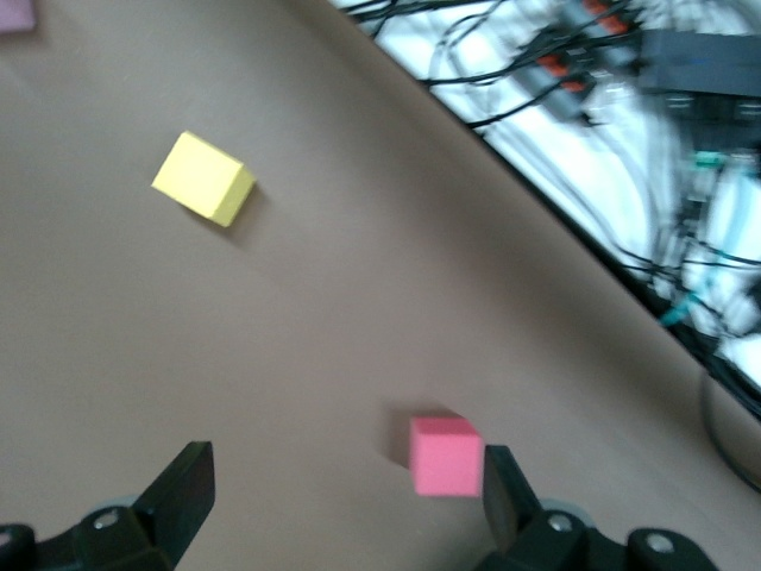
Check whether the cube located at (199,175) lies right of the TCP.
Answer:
no
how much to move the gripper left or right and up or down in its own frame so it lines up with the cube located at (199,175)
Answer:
It's 161 mm left and 133 mm up.
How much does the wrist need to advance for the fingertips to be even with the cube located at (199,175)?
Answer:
290 mm more.
